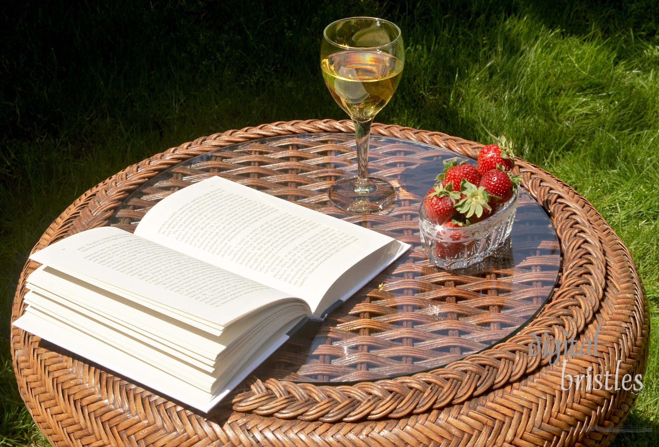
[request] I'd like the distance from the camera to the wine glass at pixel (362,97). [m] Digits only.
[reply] 0.920
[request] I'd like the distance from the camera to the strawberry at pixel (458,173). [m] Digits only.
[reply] 0.870
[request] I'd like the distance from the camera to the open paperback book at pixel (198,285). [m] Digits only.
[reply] 0.783
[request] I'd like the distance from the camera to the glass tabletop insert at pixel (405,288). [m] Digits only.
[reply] 0.872
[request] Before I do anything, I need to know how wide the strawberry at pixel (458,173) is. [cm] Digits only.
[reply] 3.9
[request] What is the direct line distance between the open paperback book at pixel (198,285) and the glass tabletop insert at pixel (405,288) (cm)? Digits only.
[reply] 19.9
